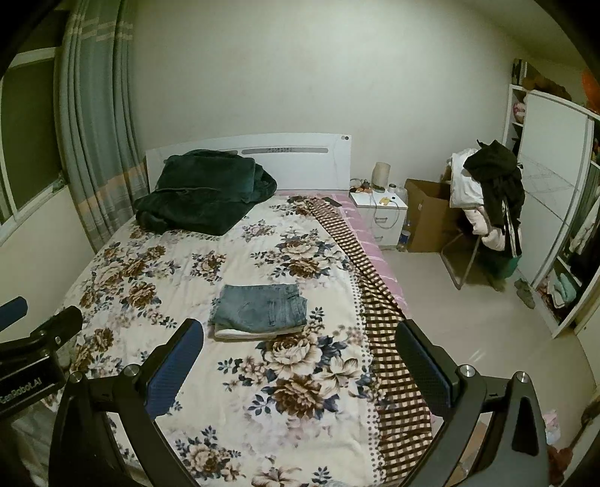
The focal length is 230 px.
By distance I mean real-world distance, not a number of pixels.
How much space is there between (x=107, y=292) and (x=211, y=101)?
1.725 meters

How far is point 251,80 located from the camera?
4.977ft

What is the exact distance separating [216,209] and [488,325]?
2.336 meters

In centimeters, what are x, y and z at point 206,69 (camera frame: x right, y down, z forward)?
(-79.3, -162.2, 141.3)

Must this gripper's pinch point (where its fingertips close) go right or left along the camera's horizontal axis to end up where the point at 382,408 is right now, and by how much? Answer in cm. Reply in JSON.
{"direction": "right", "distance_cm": 28.0}

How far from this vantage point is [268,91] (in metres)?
1.589

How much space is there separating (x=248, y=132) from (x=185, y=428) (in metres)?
2.097

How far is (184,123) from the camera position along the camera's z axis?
5.617 ft

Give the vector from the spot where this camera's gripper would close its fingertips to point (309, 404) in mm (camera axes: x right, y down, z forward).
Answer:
(38, 451, 504)

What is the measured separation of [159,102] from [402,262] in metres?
2.829

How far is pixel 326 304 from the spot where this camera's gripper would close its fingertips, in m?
0.877

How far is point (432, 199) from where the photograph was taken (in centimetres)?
179.1

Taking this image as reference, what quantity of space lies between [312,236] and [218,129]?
1346mm

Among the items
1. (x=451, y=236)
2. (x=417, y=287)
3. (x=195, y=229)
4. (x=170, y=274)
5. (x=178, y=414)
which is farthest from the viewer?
(x=451, y=236)

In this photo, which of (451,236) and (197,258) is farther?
(451,236)

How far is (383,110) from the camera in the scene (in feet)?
5.473

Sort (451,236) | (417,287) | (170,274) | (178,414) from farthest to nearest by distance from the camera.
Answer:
(451,236), (417,287), (170,274), (178,414)

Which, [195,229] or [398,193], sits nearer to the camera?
[195,229]

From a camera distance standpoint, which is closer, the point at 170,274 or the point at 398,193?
the point at 170,274

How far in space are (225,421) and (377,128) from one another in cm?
228.4

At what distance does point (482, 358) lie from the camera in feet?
3.809

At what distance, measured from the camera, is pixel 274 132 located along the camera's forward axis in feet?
5.971

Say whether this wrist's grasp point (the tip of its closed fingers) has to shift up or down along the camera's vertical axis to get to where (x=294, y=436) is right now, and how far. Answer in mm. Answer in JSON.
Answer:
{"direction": "down", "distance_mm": 530}

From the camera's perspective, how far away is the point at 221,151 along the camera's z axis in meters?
1.842

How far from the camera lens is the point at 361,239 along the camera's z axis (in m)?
1.392

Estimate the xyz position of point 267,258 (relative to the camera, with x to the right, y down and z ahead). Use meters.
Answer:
(-0.161, 0.023, 1.240)

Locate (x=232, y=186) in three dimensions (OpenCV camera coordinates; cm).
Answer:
(-49.0, -51.2, 163.7)
